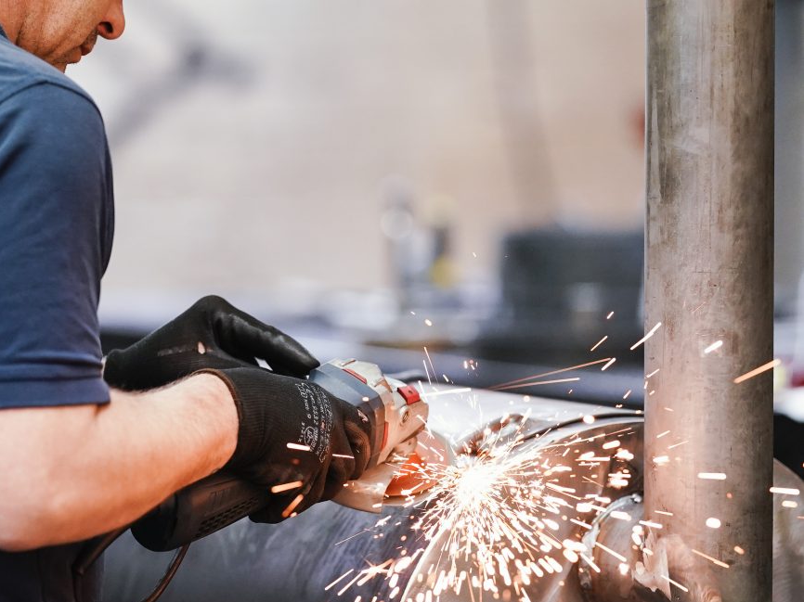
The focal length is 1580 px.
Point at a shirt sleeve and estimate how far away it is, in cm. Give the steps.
Position in the image: (22, 255)
Endpoints: (6, 407), (41, 83)
Size in the image = √((41 - 6)² + (407 - 83)²) = 326 px
Actual size ≈ 20.1 cm
Depth = focal length × actual size / size in the image = 1580 × 20.1 / 326 = 97.4 cm
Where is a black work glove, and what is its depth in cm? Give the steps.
Position in the image: (205, 349)
Endpoints: (106, 359), (298, 342)
Size in the image = √((298 - 106)² + (359 - 342)²) = 193 px
Actual size ≈ 15.8 cm
Depth = focal length × actual size / size in the image = 1580 × 15.8 / 193 = 129.3 cm
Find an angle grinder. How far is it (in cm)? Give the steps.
Position in the image: (244, 495)
Endpoints: (76, 588), (422, 401)
Size in the image = √((422 - 76)² + (588 - 401)²) = 393 px
Actual size ≈ 32.4 cm
Depth = focal length × actual size / size in the image = 1580 × 32.4 / 393 = 130.3 cm
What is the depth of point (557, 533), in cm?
137.4
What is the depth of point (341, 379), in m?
1.307
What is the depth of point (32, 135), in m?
0.982
